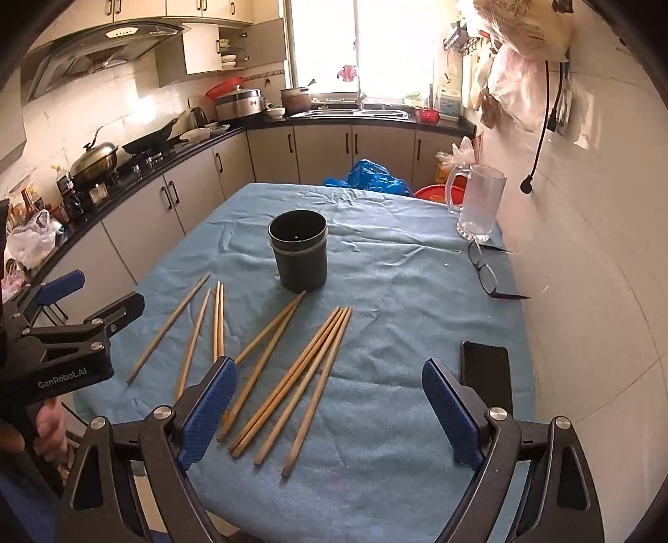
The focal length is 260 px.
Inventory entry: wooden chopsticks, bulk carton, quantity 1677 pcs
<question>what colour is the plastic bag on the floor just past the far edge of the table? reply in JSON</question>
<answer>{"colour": "blue"}</answer>
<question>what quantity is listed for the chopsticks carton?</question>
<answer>The listed quantity is 1677 pcs.</answer>
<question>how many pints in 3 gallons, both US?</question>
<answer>24 pints</answer>
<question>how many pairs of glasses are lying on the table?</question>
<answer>There is one pair of glasses on the table.</answer>
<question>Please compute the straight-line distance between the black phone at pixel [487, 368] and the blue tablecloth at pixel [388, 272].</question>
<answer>~217 mm</answer>
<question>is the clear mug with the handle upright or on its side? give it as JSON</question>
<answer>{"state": "upright"}</answer>
